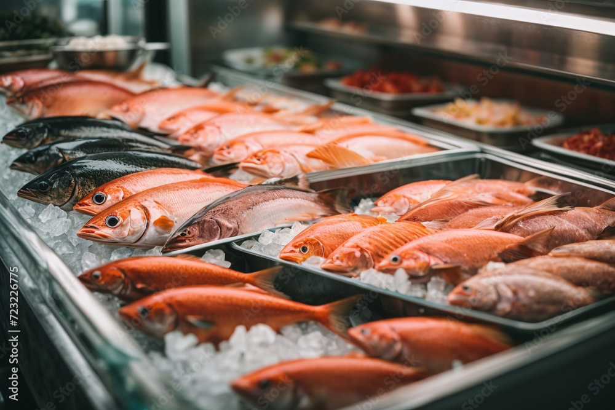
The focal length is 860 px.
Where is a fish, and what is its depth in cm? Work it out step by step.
Position in the image: (227, 313)
Opposite edges: (118, 311), (349, 311)
Size in the image = 349 - 118 = 231 px
Physical size ≈ 26.2 cm
Depth = focal length * physical size / size in the image = 860 * 26.2 / 231 = 97.5 cm
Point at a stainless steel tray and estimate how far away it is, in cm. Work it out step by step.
Position in the image: (487, 132)
Opposite edges: (412, 112), (558, 126)
Size in the image = sqrt((558 - 412)^2 + (126 - 112)^2) = 147 px
Physical size ≈ 29.8 cm
Depth = focal length * physical size / size in the image = 860 * 29.8 / 147 = 174.3 cm
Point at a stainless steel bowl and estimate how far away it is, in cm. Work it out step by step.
Position in the image: (106, 55)
Opposite edges: (56, 60), (168, 48)
Size in the image = sqrt((168 - 56)^2 + (60 - 48)^2) = 113 px
Physical size ≈ 26.7 cm
Depth = focal length * physical size / size in the image = 860 * 26.7 / 113 = 203.2 cm
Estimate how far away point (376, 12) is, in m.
2.10
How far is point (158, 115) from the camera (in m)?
1.69
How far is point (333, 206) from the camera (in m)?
1.27
